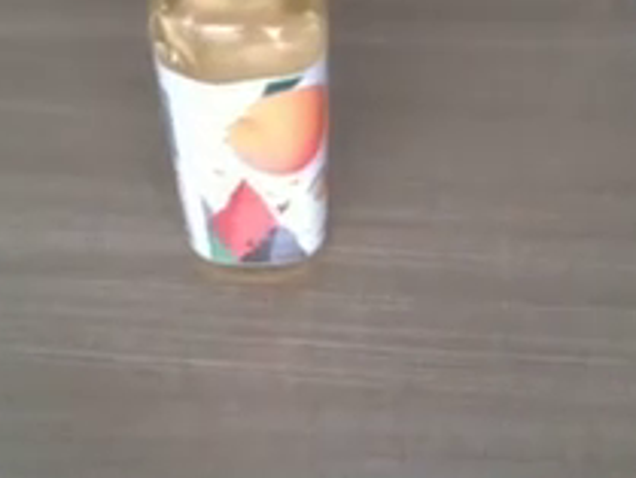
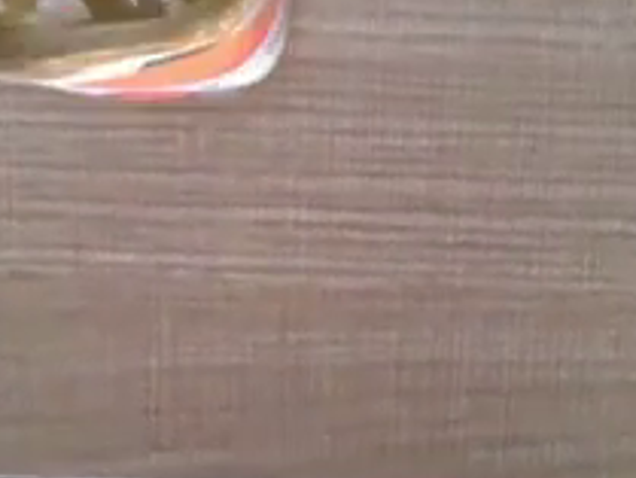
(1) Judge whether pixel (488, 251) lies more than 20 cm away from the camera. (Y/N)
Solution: Y.
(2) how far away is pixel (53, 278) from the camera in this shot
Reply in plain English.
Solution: Looks like 26.8 cm.
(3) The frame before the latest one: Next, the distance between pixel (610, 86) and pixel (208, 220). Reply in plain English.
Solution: That's roughly 23.0 cm.
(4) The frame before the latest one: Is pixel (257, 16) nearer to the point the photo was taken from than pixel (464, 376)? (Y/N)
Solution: Y.
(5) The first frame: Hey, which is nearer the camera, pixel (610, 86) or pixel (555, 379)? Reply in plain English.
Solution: Should be pixel (555, 379).
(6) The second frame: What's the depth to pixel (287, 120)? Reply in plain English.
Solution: Roughly 26.6 cm.
